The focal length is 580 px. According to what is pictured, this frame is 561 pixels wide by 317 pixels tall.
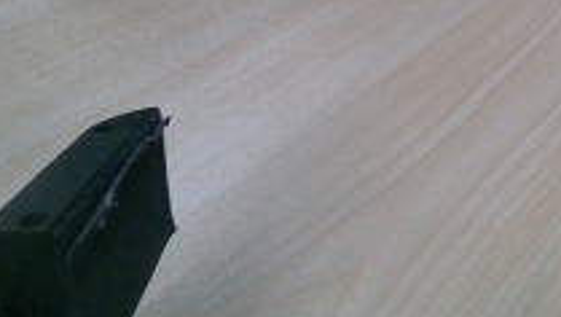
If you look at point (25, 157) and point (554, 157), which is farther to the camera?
point (554, 157)

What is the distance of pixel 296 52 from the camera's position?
0.183 m

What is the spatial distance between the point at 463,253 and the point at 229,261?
0.216 ft

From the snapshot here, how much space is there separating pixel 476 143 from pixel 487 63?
35 millimetres

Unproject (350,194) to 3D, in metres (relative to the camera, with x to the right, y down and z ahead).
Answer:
(0.020, 0.010, 0.165)

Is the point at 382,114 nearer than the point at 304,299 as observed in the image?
No

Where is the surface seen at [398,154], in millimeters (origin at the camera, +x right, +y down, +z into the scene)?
(36, -1, 175)

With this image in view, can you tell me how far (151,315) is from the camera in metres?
0.140

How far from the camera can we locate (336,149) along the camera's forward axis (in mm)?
170

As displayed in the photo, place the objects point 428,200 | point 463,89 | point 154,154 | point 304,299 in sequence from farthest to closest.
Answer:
point 463,89
point 428,200
point 304,299
point 154,154

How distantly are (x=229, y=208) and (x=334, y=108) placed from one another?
4.6 centimetres

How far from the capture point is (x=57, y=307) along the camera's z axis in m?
0.069

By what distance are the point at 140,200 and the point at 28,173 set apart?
0.240 ft

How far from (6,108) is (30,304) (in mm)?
99

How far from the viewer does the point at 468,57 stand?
7.83 inches

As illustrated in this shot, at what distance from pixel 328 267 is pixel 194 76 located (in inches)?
2.61

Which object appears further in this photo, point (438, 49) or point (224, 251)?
point (438, 49)

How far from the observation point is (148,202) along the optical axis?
3.57 inches

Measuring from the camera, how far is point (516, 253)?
0.552 feet

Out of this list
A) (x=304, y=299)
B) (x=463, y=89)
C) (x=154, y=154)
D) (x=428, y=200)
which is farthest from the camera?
(x=463, y=89)

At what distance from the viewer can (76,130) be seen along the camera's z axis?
0.155 metres

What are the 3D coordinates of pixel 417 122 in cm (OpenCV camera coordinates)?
(4.3, -1.2, 18.1)

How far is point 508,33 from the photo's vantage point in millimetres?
210
